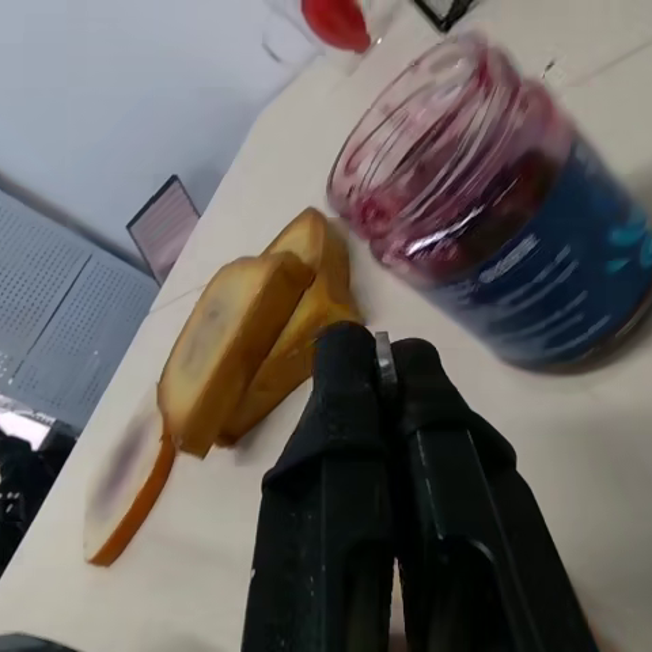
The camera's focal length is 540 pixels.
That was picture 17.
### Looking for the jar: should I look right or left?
right

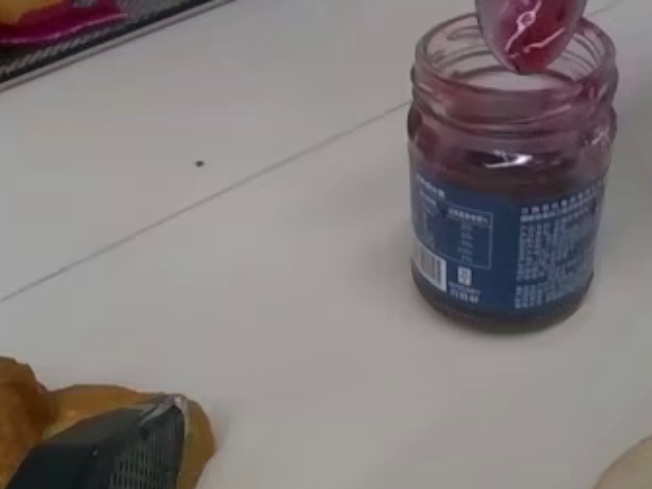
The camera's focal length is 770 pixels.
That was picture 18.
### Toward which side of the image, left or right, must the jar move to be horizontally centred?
left

